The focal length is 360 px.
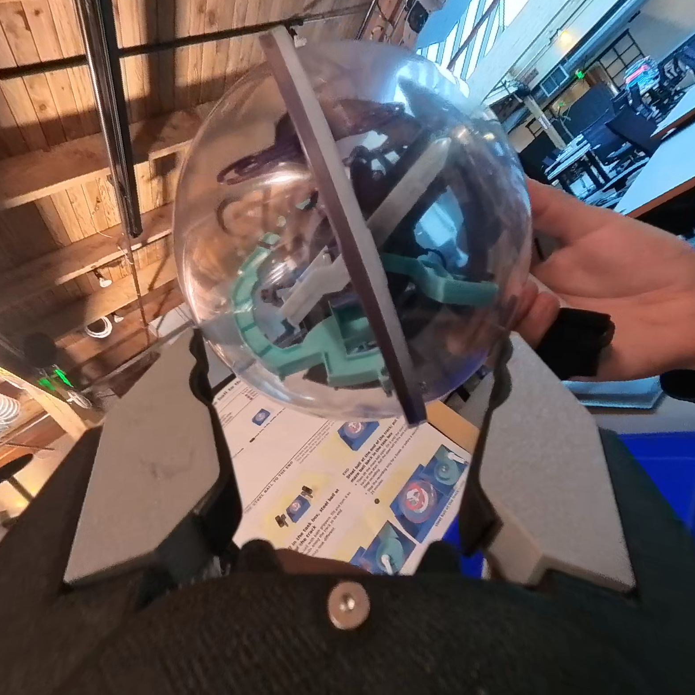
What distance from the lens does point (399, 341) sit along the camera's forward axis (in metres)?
0.094

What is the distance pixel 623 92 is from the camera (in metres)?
4.713

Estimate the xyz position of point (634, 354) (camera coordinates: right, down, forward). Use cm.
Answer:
(15.6, 0.4, 19.1)

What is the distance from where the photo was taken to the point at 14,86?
2.239 metres

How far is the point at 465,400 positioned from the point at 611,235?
0.807m

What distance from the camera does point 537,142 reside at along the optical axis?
4849 millimetres

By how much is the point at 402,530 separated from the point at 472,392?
560 millimetres

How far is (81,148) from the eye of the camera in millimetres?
2784

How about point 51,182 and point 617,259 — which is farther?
point 51,182

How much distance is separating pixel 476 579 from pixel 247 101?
5.22 inches

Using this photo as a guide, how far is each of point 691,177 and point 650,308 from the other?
61.54 inches

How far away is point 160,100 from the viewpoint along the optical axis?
3027 mm

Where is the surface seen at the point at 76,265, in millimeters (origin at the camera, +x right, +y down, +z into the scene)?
(-2723, -819, 3670)

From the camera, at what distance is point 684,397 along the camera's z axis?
0.721 feet

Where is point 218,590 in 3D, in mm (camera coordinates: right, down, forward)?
(-18, 35, 51)

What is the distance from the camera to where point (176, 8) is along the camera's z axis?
8.253 feet

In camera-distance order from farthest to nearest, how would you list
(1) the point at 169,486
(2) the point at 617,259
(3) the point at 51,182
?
1. (3) the point at 51,182
2. (2) the point at 617,259
3. (1) the point at 169,486

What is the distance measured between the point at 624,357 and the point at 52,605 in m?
0.242

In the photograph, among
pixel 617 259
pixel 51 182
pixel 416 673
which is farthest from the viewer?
pixel 51 182

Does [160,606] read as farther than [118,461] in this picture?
No

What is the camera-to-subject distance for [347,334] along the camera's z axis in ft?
0.343

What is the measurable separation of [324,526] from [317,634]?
0.427m

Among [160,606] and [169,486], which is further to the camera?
[169,486]
